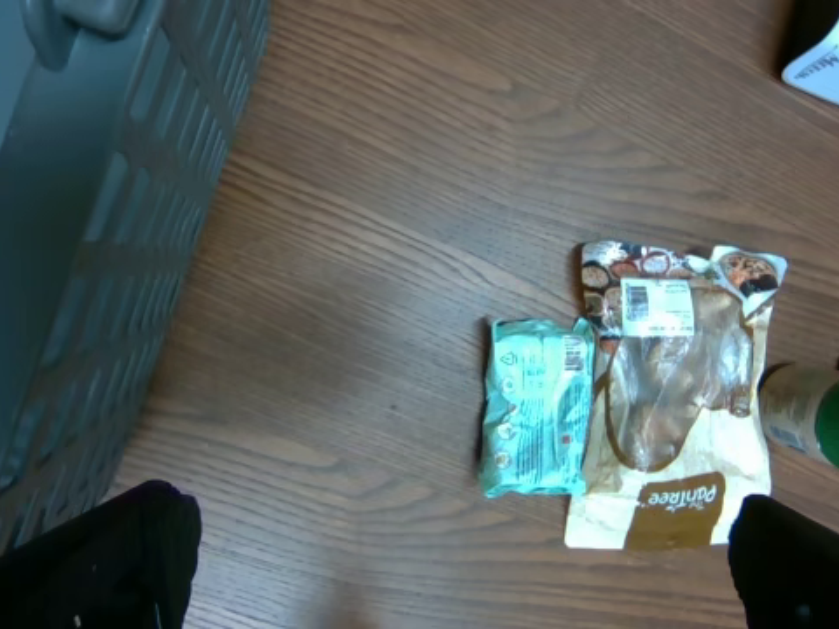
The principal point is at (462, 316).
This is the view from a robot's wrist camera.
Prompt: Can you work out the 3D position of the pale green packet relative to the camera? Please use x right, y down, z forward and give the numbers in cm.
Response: [5.4, 2.6, 38.3]

